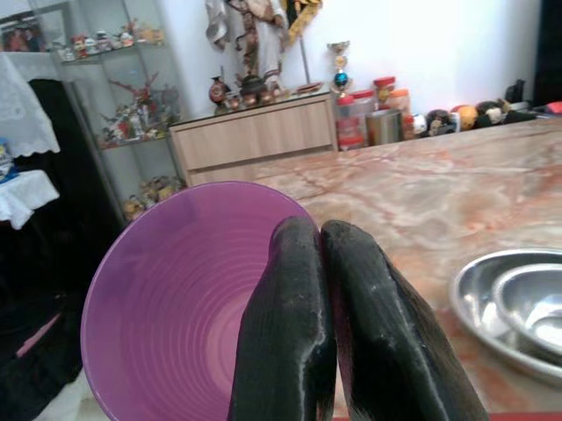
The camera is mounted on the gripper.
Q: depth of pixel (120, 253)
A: Around 5.0in
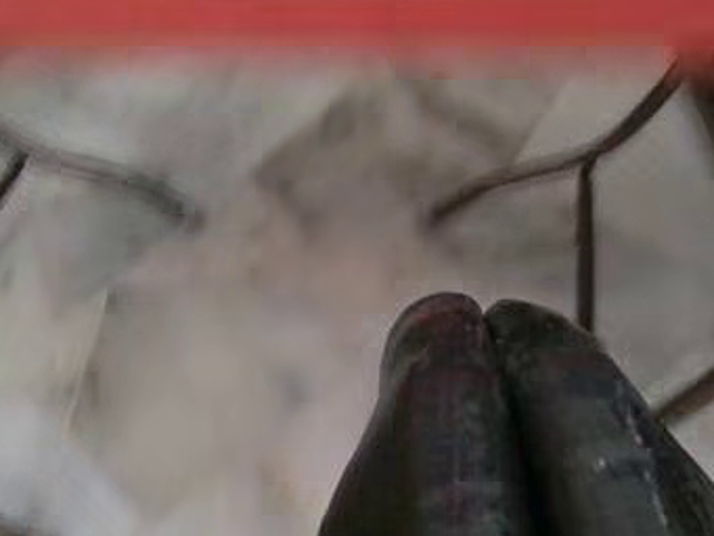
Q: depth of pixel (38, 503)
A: Around 35.4in
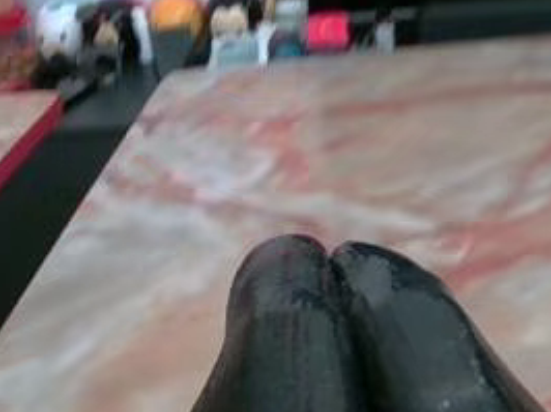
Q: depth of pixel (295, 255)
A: Around 3.6in
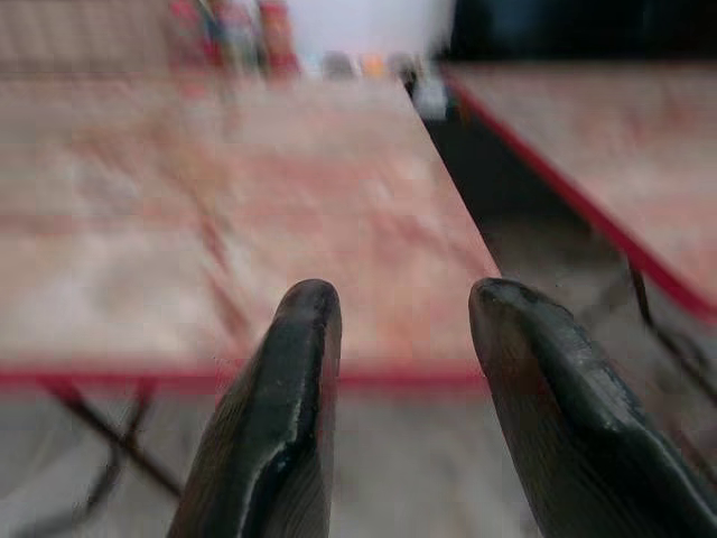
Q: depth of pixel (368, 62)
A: Around 37.1in
